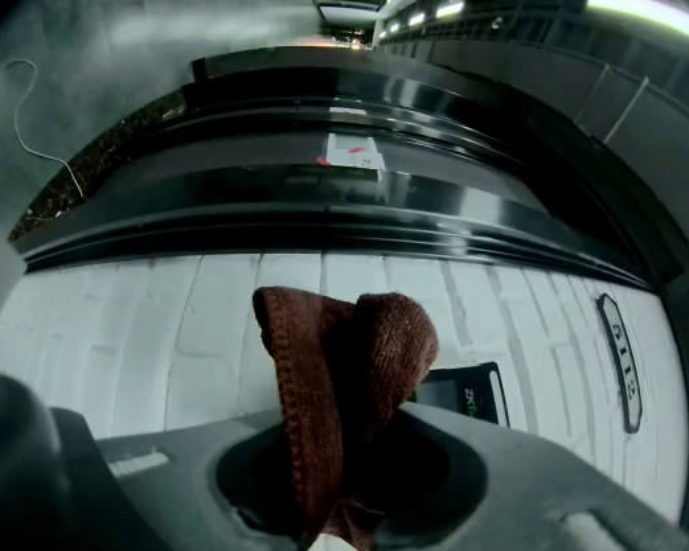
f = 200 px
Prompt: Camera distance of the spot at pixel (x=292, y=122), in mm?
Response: 862 millimetres

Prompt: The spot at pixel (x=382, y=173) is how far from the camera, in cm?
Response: 21.7 centimetres

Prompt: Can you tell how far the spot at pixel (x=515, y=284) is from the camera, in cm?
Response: 20.1 centimetres

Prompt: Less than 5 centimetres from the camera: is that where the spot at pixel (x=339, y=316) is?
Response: no

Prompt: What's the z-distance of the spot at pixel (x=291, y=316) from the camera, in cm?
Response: 8.0 centimetres

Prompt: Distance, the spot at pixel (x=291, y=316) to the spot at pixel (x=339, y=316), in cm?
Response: 2.7 centimetres

